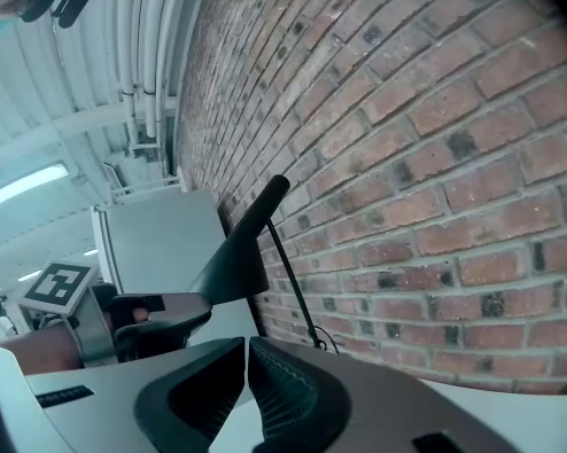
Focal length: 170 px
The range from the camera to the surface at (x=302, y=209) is 45.3 centimeters.
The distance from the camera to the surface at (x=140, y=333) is 10.4 centimeters.
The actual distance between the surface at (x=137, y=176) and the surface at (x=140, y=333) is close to 232.2 centimeters.
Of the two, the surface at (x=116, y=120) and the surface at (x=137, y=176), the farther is the surface at (x=137, y=176).
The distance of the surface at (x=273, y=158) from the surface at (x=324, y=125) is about 18.4 centimeters.
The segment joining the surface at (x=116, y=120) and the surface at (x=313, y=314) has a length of 202.2 centimeters.
